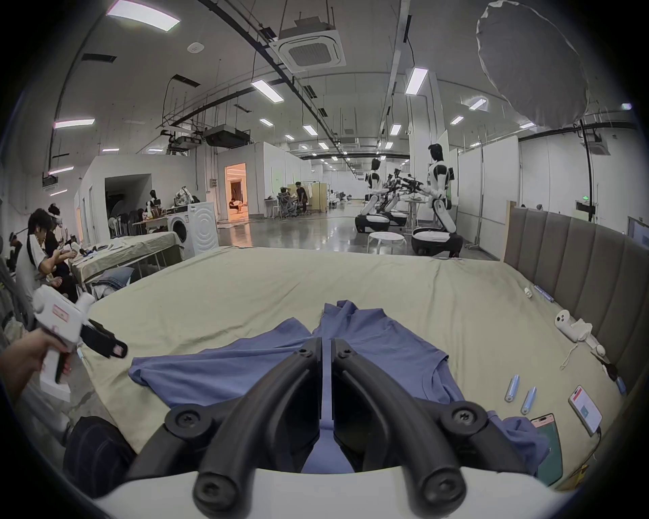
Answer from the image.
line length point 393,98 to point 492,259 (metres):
6.43
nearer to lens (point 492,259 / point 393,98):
point 492,259
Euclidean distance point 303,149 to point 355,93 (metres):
3.39
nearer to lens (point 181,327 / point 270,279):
point 181,327
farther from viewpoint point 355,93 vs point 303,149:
point 303,149
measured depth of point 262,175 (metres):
6.78
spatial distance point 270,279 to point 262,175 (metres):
7.25
